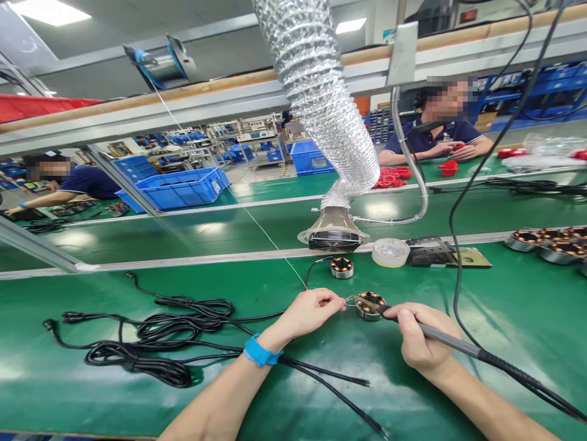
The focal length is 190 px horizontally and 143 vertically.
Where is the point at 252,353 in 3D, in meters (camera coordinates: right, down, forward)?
(-0.058, 0.251, 0.276)

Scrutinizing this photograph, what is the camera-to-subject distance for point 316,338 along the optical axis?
1.174 feet

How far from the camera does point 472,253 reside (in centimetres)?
45.4

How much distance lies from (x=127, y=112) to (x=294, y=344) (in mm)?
611

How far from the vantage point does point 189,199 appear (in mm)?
1105

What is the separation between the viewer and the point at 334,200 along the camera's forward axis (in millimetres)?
514

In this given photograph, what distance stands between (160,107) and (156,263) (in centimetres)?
61.1

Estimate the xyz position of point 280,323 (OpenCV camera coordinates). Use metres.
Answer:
(-0.019, 0.213, 0.299)

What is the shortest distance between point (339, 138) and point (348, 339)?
17.90 inches

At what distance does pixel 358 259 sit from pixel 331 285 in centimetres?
13.1

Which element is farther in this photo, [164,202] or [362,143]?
[164,202]

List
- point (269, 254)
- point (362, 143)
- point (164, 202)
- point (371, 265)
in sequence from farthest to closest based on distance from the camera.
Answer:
1. point (164, 202)
2. point (269, 254)
3. point (371, 265)
4. point (362, 143)

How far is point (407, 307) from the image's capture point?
0.782 ft

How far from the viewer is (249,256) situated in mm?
621

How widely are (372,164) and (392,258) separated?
0.301 metres

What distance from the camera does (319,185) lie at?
1.087 m

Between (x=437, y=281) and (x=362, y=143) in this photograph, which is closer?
(x=362, y=143)

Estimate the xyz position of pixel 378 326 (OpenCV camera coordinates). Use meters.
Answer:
(0.160, 0.262, 0.353)

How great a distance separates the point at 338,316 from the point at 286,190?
0.835 meters

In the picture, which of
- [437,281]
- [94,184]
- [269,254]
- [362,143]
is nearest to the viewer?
[362,143]

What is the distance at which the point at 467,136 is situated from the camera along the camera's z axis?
1122 mm

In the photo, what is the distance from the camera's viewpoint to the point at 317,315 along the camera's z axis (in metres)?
0.306

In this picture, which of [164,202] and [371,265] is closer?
[371,265]
